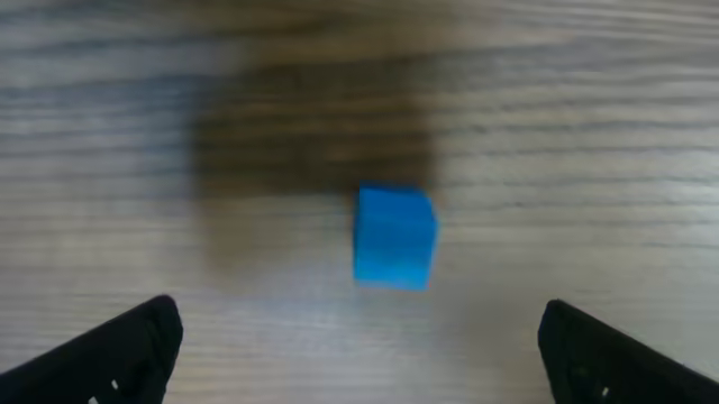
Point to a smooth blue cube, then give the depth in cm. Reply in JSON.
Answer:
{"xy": [393, 237], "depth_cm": 12.5}

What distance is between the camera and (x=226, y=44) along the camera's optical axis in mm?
125

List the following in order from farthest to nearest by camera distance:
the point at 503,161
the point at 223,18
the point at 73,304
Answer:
the point at 73,304, the point at 503,161, the point at 223,18

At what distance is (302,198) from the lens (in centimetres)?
14.8

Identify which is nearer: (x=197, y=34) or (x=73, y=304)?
(x=197, y=34)

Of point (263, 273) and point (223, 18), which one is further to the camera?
point (263, 273)

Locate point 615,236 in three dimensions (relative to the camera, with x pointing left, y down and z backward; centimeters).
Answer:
(-11.2, 1.3, -15.8)

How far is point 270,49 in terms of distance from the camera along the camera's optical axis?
0.415 ft

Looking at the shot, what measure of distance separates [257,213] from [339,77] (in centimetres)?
6.3

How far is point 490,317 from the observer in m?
0.17

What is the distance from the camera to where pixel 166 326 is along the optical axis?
9.3cm

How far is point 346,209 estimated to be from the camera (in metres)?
0.15

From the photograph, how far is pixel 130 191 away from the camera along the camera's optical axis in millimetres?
144

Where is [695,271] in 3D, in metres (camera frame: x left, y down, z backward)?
(-0.154, 0.030, -0.167)

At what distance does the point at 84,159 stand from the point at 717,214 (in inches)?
10.19

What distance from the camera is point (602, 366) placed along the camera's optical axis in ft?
0.24

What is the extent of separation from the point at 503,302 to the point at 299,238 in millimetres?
99

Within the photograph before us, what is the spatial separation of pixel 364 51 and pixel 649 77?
0.344ft
